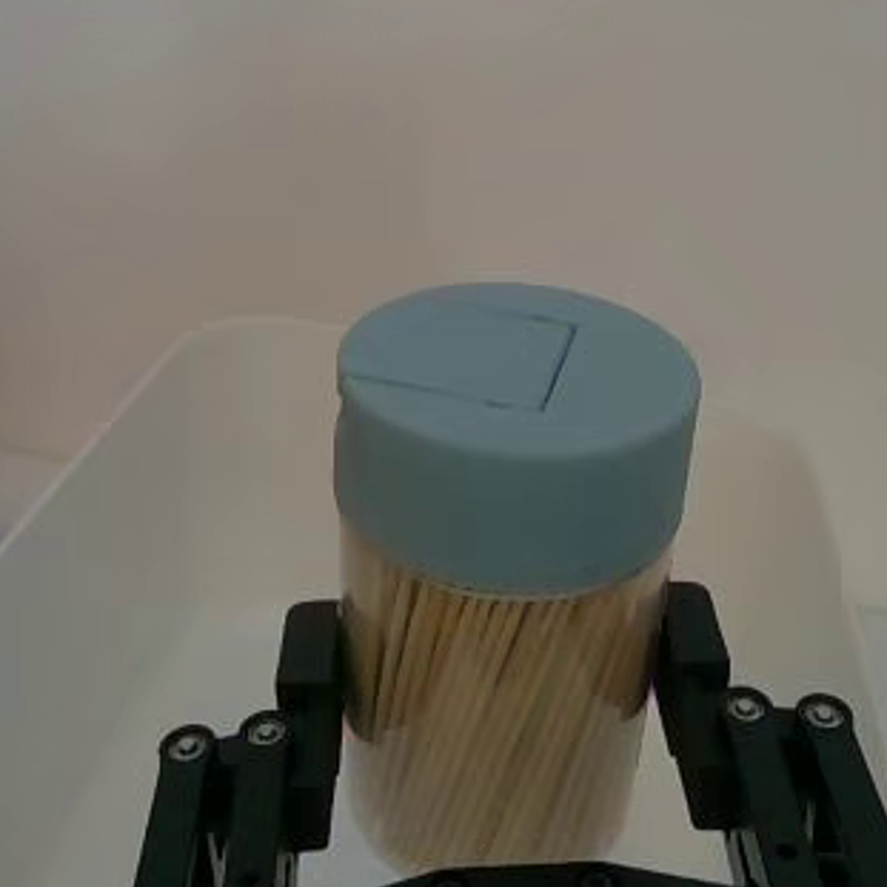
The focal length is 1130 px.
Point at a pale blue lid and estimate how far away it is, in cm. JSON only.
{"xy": [517, 420], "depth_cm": 12.9}
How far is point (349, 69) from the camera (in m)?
0.387
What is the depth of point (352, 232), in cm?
41.4
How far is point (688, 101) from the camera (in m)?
0.377
